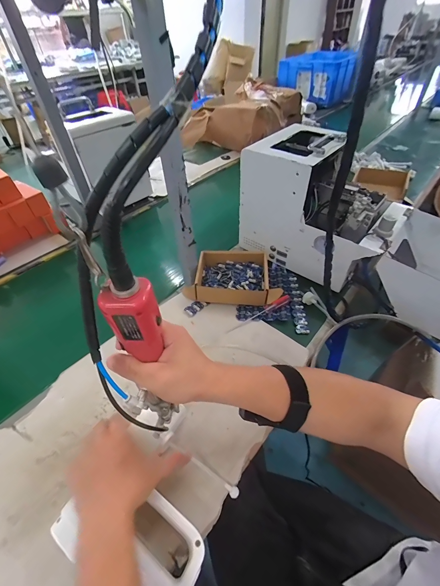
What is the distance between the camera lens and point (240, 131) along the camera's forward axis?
117.7 cm

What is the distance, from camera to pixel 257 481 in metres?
0.547

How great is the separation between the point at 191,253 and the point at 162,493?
1.418 ft

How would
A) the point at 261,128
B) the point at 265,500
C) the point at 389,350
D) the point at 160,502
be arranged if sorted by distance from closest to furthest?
the point at 160,502 → the point at 265,500 → the point at 261,128 → the point at 389,350

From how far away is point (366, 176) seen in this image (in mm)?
1006

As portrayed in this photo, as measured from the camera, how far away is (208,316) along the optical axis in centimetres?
60.5

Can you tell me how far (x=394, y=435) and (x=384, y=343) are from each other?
1.252 m

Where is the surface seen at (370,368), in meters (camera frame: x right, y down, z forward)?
(0.765, 0.384, 1.374)

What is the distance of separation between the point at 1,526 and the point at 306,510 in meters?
0.485

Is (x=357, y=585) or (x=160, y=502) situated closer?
(x=160, y=502)

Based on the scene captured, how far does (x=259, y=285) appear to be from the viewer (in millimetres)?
632

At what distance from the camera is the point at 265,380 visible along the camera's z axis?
12.49 inches

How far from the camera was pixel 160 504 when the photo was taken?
0.351 m

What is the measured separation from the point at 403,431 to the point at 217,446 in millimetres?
264

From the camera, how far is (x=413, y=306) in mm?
545

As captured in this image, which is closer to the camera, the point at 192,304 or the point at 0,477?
the point at 0,477

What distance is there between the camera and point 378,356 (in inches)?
53.85

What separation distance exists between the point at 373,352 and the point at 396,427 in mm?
1235

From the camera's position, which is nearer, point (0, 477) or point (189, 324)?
point (0, 477)

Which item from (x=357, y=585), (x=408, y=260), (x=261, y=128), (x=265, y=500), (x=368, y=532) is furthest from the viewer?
(x=261, y=128)

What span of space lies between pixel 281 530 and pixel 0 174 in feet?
3.559

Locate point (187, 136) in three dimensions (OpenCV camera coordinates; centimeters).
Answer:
(-15.4, -73.7, 127.3)

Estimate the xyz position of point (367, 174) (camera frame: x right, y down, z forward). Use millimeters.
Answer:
(546, -439, 1003)
